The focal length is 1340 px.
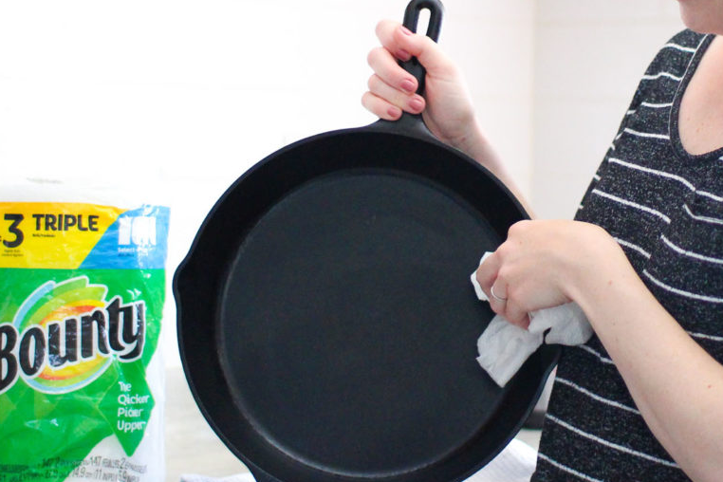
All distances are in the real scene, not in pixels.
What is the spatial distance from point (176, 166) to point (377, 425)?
1.80 feet

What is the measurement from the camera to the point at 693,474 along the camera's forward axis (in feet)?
2.97

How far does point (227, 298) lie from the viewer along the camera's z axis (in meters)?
1.13

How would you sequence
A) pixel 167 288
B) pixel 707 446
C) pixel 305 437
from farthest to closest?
pixel 167 288 → pixel 305 437 → pixel 707 446

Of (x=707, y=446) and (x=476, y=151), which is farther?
(x=476, y=151)

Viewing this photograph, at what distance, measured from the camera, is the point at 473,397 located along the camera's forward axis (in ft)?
3.62

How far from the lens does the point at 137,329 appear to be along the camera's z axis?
1.14 m

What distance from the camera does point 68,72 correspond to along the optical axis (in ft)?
4.73

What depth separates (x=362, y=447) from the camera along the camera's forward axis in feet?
3.61

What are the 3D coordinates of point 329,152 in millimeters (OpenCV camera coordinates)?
(-27, -76, 1141)

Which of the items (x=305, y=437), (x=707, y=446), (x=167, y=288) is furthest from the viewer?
(x=167, y=288)

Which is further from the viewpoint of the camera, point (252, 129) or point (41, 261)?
point (252, 129)

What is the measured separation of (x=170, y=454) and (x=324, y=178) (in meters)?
0.46

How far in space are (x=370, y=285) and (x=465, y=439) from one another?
149mm

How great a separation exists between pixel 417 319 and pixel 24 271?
0.32 meters

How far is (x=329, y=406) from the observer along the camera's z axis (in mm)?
1104

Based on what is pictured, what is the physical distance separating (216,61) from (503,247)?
0.66m

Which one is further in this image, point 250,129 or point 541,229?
point 250,129

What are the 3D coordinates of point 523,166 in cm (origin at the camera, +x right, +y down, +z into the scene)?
(24, -11, 199)

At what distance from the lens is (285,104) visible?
5.42 ft

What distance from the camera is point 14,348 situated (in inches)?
43.7

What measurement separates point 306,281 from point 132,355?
0.53ft

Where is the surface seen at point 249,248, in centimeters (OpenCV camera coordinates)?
(-9, 1, 113)
